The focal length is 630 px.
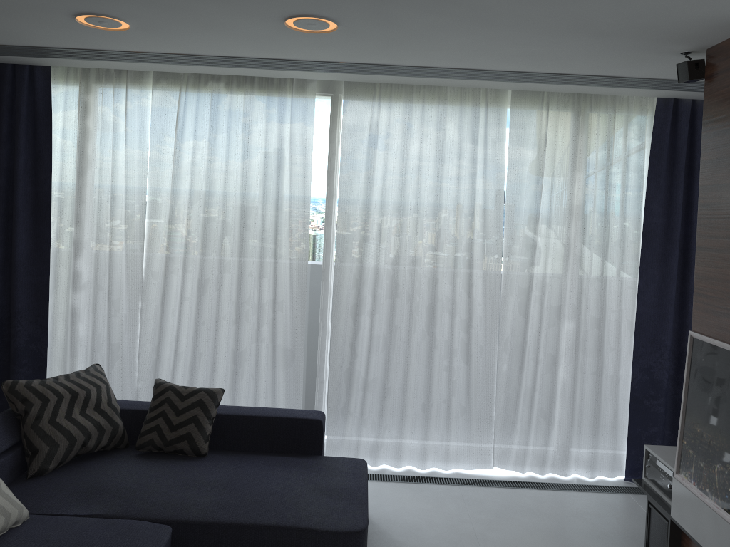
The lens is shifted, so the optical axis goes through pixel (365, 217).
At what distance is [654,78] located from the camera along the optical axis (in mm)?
3634

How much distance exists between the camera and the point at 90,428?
3285 millimetres

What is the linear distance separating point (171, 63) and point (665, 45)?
2.76 metres

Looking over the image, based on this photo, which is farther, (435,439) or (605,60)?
(435,439)

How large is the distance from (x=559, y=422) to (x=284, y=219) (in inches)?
90.5

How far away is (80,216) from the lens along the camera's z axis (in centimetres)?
420

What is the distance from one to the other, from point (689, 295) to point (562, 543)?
183 centimetres

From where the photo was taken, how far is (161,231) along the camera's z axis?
4.27 m

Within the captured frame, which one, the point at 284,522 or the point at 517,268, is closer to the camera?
the point at 284,522

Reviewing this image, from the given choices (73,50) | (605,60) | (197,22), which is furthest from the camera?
(73,50)

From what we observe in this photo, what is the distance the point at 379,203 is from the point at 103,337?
2081 millimetres

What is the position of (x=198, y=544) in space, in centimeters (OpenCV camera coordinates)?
(-73, 143, 275)

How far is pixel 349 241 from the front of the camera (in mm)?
4211

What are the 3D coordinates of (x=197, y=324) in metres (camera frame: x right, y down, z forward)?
(-1.12, 0.72, 4.20)

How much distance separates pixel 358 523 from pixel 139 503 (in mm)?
991

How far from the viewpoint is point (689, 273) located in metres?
4.17

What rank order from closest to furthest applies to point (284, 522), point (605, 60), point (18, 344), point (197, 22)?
point (284, 522)
point (197, 22)
point (605, 60)
point (18, 344)

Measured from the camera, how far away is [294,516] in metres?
2.83

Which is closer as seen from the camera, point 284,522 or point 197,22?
point 284,522

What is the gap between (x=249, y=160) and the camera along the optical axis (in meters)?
4.21

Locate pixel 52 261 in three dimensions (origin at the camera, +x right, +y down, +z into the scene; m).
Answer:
(-2.12, 0.30, 4.26)

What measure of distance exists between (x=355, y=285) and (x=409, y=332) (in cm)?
47

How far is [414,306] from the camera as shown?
4191 millimetres
